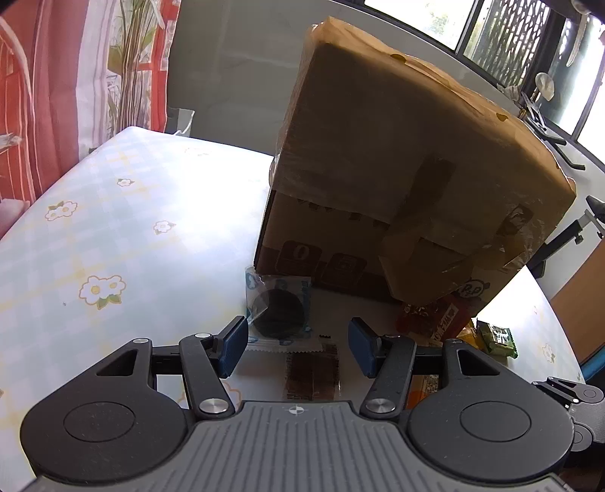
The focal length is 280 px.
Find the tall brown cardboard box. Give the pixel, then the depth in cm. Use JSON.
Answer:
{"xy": [397, 182], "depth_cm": 19.4}

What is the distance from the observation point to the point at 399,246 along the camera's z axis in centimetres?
21.9

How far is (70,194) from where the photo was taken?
27.0cm

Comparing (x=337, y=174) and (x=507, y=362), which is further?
(x=507, y=362)

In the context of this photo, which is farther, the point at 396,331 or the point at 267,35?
the point at 267,35

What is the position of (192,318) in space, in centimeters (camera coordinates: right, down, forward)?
(-8.5, 5.0, 21.7)

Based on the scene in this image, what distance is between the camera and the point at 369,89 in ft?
0.49

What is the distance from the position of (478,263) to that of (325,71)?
0.713 ft

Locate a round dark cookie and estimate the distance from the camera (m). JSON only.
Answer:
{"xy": [278, 312], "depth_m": 0.220}

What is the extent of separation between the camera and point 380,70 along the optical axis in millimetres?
140

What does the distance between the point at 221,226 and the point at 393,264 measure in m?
0.19

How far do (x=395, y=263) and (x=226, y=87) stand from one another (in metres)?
1.35

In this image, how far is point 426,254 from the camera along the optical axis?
8.85 inches

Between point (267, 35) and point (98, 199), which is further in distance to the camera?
point (267, 35)

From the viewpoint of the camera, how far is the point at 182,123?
0.94m

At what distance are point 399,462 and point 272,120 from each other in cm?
151.7

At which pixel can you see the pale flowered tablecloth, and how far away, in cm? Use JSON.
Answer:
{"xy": [114, 235], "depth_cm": 25.0}

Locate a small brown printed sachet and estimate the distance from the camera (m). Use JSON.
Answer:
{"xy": [312, 373], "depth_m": 0.209}

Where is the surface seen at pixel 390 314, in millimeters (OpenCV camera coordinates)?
(98, 60, 282)

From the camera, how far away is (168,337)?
19.8 cm

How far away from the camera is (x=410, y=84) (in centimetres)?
14.3
